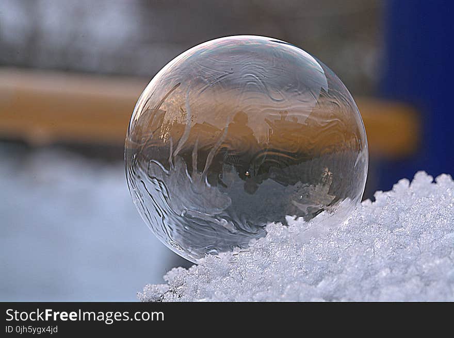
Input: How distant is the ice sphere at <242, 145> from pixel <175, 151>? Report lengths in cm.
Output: Somewhere around 1.7 centimeters.
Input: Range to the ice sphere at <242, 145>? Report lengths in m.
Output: It's roughly 0.213 meters from the lens.
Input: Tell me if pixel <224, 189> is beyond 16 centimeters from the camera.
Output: Yes.
